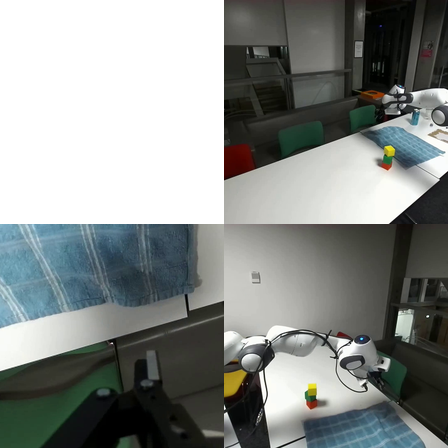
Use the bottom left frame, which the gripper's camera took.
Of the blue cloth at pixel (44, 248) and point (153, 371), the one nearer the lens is point (153, 371).
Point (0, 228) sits 0.289 m from the camera.
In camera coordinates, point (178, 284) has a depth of 0.358 m.
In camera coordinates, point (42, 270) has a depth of 0.328 m.
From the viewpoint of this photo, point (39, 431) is 0.839 m away.
